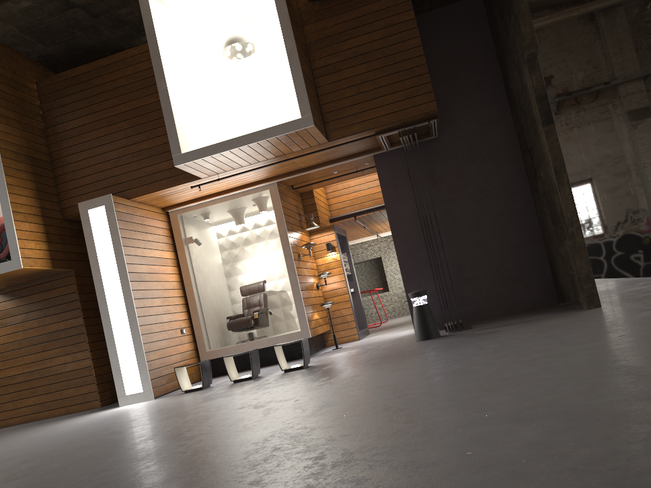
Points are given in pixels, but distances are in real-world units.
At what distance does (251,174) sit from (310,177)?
1.48 m

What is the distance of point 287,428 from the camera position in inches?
151

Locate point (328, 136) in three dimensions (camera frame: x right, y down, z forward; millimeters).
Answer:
(43, -1551, 8691)

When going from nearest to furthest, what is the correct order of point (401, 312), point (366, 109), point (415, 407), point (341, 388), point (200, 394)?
point (415, 407) < point (341, 388) < point (200, 394) < point (366, 109) < point (401, 312)

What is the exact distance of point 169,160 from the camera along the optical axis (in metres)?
9.18

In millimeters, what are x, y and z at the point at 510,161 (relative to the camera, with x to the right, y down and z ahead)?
(2922, -1294, 9517)

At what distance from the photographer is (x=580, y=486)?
5.87ft

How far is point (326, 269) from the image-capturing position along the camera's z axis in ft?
38.1

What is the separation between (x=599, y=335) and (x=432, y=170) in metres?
5.28

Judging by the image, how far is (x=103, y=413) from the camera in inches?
316

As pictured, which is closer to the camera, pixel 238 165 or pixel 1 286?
pixel 238 165

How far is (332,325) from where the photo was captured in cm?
1048

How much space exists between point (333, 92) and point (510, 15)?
254cm

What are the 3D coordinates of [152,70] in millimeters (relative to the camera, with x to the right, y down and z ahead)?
(-2663, -2666, 9330)

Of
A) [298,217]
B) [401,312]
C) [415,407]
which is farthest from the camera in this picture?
[401,312]

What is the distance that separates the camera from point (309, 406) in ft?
15.0

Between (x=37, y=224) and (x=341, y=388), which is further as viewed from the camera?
(x=37, y=224)

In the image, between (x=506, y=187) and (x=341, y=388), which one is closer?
(x=341, y=388)

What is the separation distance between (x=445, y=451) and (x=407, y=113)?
21.7 ft

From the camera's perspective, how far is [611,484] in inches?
68.9

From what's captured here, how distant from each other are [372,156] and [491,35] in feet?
8.67

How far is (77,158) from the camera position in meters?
9.51

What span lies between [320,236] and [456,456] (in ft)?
30.8
